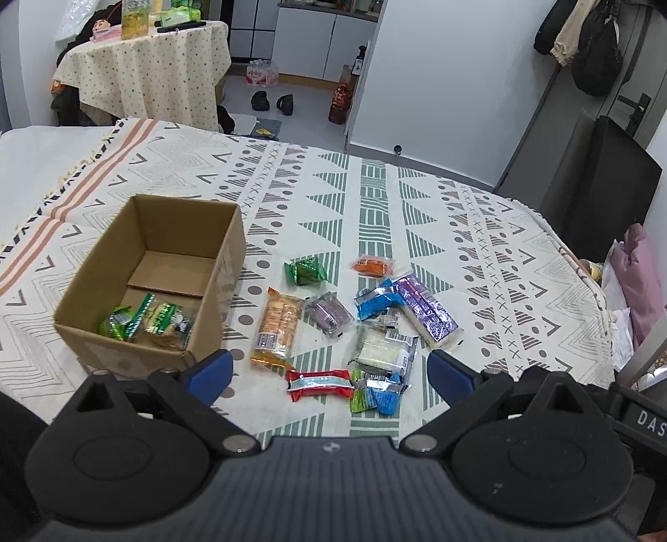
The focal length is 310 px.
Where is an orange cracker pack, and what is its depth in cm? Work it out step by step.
Pixel: (277, 329)
Edge pixels: (259, 325), (295, 334)
Size in pixels = √((295 - 259)² + (334 - 325)²) = 37 px
Actual size ≈ 4.1 cm
Distance from the camera = focal length · actual size / size in pixels = 310 · 4.1 / 37 = 34.4 cm
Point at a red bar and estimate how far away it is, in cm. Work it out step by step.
Pixel: (319, 384)
Edge pixels: (288, 387), (351, 383)
Size in pixels = √((351 - 288)² + (387 - 383)²) = 63 px
Actual size ≈ 6.6 cm
Distance from the camera = focal length · actual size / size in pixels = 310 · 6.6 / 63 = 32.5 cm
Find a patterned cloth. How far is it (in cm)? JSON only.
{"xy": [375, 200], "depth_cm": 57.1}
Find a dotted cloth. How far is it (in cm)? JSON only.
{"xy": [159, 71], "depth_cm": 62.5}
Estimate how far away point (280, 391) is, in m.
0.307
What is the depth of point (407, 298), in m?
0.401
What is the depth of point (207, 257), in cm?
39.6
